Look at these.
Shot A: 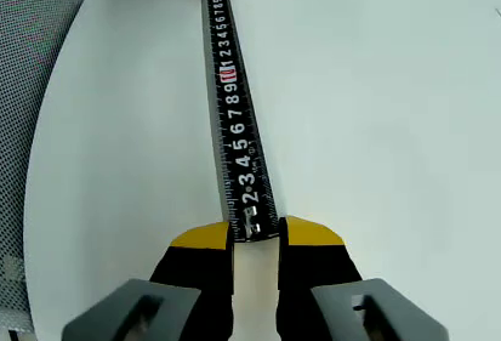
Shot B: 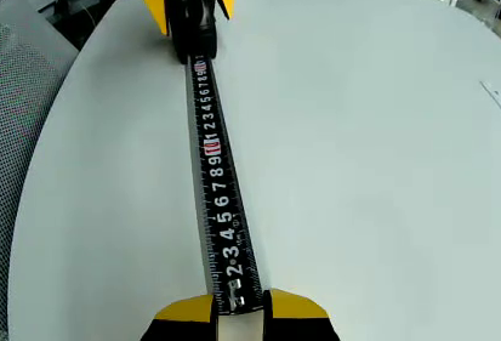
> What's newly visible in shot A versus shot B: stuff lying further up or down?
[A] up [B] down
B
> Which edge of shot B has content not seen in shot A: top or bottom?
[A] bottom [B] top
B
